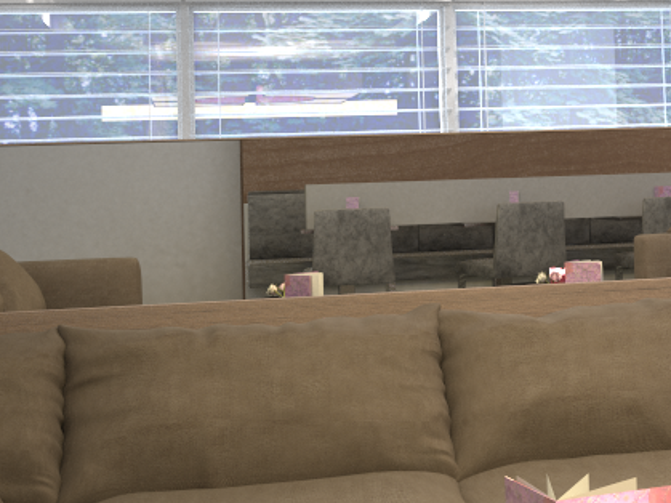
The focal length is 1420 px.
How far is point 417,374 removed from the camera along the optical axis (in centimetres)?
263

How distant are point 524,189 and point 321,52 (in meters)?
6.69

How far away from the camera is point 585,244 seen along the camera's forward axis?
9.70 ft

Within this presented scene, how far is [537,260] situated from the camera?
2947 mm

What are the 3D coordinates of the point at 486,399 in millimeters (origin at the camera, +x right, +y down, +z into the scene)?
(274, 268, 2607)

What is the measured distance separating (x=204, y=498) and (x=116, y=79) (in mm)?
7190

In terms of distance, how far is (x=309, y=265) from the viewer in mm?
2901

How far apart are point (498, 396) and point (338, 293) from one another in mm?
459

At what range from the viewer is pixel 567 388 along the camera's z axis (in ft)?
8.48

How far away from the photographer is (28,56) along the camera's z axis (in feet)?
30.6

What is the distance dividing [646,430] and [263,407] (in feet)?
2.27

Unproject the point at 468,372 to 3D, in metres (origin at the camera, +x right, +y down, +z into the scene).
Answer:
(0.25, 0.22, 2.64)

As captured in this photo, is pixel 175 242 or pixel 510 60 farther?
pixel 510 60

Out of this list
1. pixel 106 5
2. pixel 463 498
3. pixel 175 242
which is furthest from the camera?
pixel 106 5

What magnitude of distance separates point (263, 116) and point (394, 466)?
7050mm

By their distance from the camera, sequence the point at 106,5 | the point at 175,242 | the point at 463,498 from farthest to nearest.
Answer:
the point at 106,5 → the point at 175,242 → the point at 463,498

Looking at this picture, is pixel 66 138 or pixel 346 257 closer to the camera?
pixel 346 257

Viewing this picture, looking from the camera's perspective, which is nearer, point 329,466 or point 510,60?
point 329,466

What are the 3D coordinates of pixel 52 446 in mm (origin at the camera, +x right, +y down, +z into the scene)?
(-473, 323, 2547)

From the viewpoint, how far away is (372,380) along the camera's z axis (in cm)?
260

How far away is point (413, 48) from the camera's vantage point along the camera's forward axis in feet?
31.4

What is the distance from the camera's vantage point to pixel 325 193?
2898mm

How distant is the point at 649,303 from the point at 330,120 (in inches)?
271
